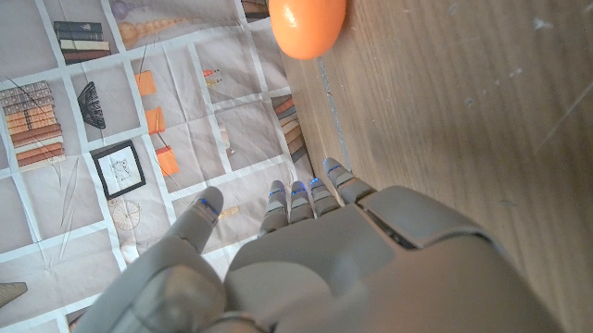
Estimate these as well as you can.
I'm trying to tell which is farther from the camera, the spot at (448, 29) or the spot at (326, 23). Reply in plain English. Of the spot at (448, 29) and the spot at (326, 23), the more remote from the camera is the spot at (326, 23).
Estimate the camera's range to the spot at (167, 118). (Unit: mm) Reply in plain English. The camera is separated from the spot at (167, 118) by 505 millimeters.
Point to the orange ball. (309, 26)
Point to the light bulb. I can't spot any light bulb.
